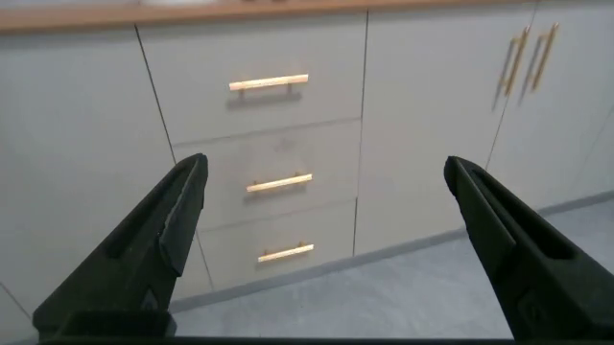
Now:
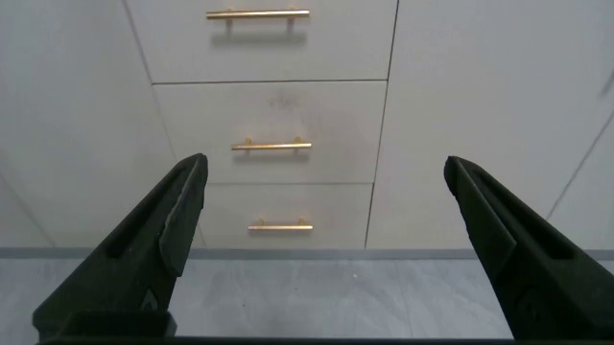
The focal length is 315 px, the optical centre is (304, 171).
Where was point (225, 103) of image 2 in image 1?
[238, 154]
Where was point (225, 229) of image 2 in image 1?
[232, 268]
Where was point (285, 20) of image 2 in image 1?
[286, 85]
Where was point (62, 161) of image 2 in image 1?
[70, 236]
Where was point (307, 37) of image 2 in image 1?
[302, 95]
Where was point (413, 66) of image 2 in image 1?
[377, 106]
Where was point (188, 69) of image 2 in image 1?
[207, 131]
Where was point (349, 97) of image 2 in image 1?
[335, 134]
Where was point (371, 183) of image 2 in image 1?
[355, 198]
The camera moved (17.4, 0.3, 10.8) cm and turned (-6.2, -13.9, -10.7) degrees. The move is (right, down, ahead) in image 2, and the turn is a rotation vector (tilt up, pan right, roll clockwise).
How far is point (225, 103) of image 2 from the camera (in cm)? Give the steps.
Match in image 1: (238, 154)
Lens distortion: small
Corrected for the turn = (238, 154) rotated by (6.2, 13.9, 10.7) degrees = (322, 115)
Shift in x = 322 − 225 = 97 px
Pixels from centre = 322 − 304 = 18 px
Depth = (focal length × move right − pixels from centre × move ahead) / shift = (315 × 17.4 − 18 × 10.8) / 97 = (5481 − 194.4) / 97 = 5286.6 / 97 = 54.5 cm
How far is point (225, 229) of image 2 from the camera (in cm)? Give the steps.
Match in image 1: (232, 268)
Lens distortion: small
Corrected for the turn = (232, 268) rotated by (6.2, 13.9, 10.7) degrees = (297, 222)
Shift in x = 297 − 225 = 72 px
Pixels from centre = 297 − 304 = -7 px
Depth = (focal length × move right − pixels from centre × move ahead) / shift = (315 × 17.4 − (-7) × 10.8) / 72 = (5481 − (-75.6)) / 72 = 5556.6 / 72 = 77.2 cm
